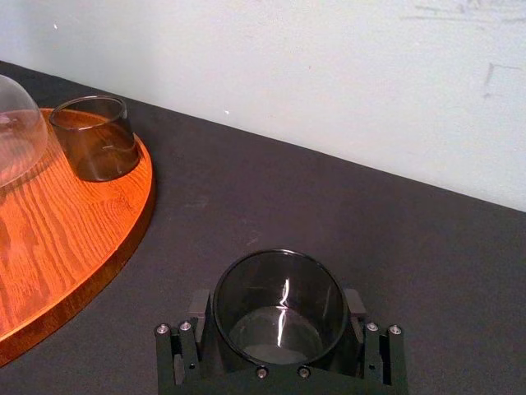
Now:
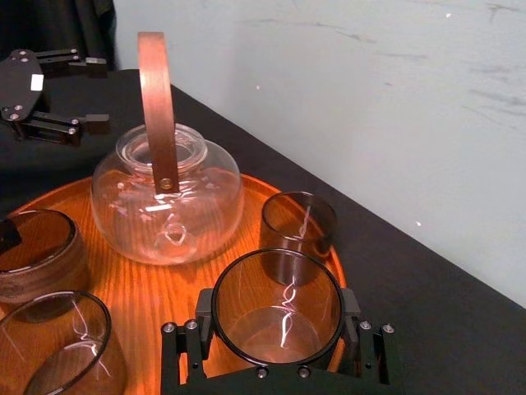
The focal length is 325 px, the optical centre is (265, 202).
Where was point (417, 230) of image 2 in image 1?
[227, 118]
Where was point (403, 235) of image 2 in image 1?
[216, 125]
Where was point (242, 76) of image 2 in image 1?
[35, 17]
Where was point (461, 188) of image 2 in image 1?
[240, 65]
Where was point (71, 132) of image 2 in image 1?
out of view
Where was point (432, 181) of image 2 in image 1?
[221, 67]
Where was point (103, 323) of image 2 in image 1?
out of view
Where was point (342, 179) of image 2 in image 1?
[160, 95]
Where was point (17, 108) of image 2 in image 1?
out of view
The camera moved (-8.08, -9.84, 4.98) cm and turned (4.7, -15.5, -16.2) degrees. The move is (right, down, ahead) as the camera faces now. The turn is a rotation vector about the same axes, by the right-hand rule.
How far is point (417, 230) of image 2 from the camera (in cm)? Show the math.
In image 1: (227, 118)
Lens distortion: small
Without the rotation = (227, 118) rotated by (-4.7, 15.5, 16.2) degrees = (336, 150)
Parallax in x = 336 − 417 = -81 px
Pixels from centre = 336 − 265 = 71 px
Depth = (focal length × move right − pixels from centre × move ahead) ÷ parallax = (325 × (-8.08) − 71 × 4.98) ÷ (-81) = (-2626 − 353.58) ÷ (-81) = -2979.58 ÷ (-81) = 36.8 cm
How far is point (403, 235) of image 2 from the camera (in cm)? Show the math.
In image 1: (216, 125)
Lens distortion: small
Without the rotation = (216, 125) rotated by (-4.7, 15.5, 16.2) degrees = (323, 154)
Parallax in y = 154 − 235 = -81 px
Pixels from centre = 154 − 202 = -48 px
Depth = (focal length × move down − pixels from centre × move ahead) ÷ parallax = (325 × (-9.84) − (-48) × 4.98) ÷ (-81) = (-3198 − (-239.04)) ÷ (-81) = -2958.96 ÷ (-81) = 36.5 cm
